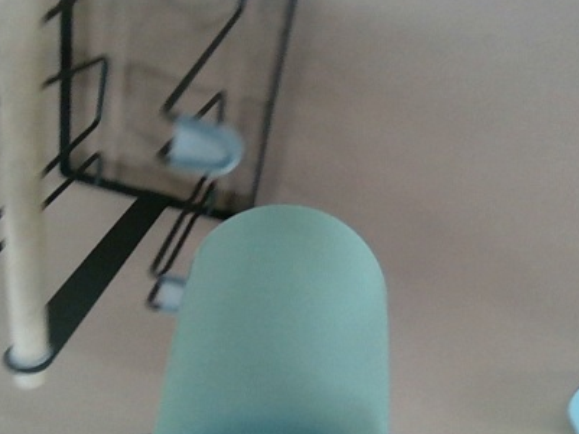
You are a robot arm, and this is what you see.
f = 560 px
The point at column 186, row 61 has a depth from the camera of 34.6 centimeters.
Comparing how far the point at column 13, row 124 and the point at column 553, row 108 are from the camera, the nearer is the point at column 13, row 124.
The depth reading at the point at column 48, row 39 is 35.2 centimeters.
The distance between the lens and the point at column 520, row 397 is 43.3 centimeters.
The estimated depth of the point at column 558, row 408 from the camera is 43.3 centimeters.
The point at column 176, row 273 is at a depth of 42.0 centimeters.
